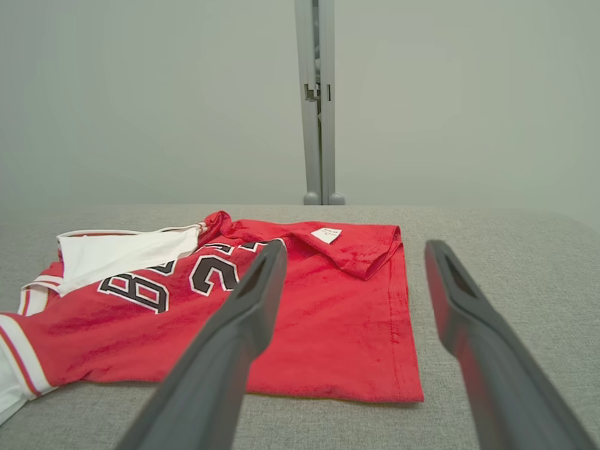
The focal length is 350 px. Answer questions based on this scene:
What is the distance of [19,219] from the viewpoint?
0.562 m

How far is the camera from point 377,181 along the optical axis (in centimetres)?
85.7

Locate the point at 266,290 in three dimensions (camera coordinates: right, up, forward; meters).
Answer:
(-0.008, -0.016, 0.089)

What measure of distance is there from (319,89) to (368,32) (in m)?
0.156

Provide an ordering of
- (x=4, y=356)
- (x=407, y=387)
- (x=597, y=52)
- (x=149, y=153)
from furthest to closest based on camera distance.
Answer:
(x=149, y=153) > (x=597, y=52) > (x=4, y=356) > (x=407, y=387)

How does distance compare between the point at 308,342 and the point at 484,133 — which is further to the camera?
the point at 484,133

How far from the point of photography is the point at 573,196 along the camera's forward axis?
773mm

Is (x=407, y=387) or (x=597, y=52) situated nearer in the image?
(x=407, y=387)

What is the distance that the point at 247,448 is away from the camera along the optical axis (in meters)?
0.238

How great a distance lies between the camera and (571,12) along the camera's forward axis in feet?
2.016

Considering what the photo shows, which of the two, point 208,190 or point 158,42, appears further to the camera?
point 208,190

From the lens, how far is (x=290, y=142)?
33.41 inches

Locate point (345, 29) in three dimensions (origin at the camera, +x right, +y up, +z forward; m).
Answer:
(0.095, 0.406, 0.717)

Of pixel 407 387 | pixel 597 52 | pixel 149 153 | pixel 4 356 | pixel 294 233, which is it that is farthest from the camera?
pixel 149 153

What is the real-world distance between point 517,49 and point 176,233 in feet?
2.415

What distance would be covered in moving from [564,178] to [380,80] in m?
0.494

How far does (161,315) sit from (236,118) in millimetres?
614

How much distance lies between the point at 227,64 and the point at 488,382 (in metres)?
0.845

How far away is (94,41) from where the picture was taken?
0.815 m

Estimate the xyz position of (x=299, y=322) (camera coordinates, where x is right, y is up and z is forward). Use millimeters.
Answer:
(0, -88, 317)

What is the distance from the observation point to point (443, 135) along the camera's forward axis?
0.774 metres

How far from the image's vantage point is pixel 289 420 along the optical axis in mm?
249

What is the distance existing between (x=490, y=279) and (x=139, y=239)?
390 millimetres
